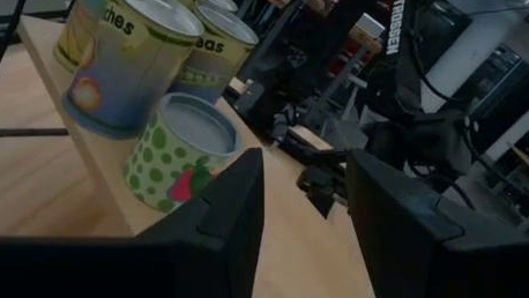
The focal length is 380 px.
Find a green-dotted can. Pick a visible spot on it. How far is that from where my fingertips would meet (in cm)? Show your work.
Where the fingertips would meet: at (311, 169), depth ≈ 11.0 cm
Green-dotted can: at (190, 140), depth ≈ 23.9 cm
Forward = object depth − fingertip depth = 23.9 − 11.0 = 12.9 cm
Right of the fingertips ≈ -6.5 cm
Down from the fingertips ≈ 0.4 cm
Straight-line distance = √(forward² + right² + down²) = √(12.9² + (-6.5)² + 0.4²) = 14.5 cm
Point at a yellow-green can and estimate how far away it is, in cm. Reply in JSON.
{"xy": [229, 41], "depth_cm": 32.1}
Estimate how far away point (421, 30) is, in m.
0.576
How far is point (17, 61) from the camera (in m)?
0.508
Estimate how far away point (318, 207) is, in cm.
45.0
